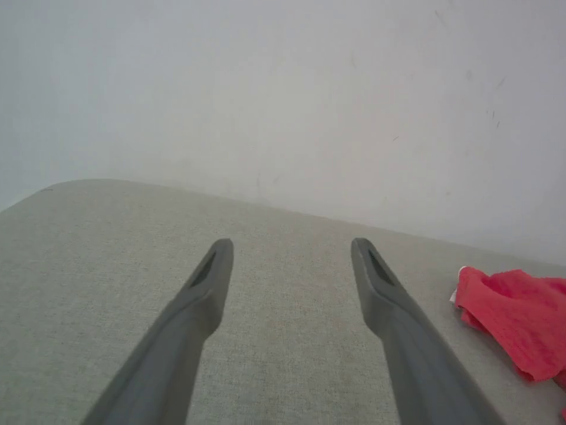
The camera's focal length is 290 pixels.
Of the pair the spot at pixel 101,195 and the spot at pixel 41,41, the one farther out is the spot at pixel 41,41.
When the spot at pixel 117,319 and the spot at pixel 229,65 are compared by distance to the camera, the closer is the spot at pixel 117,319.
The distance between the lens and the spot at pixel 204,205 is 41.1 centimetres.
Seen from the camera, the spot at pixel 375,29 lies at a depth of 44.3 centimetres.
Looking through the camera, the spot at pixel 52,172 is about 60.3 centimetres away.
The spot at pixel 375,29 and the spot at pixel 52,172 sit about 66.9 centimetres from each other.
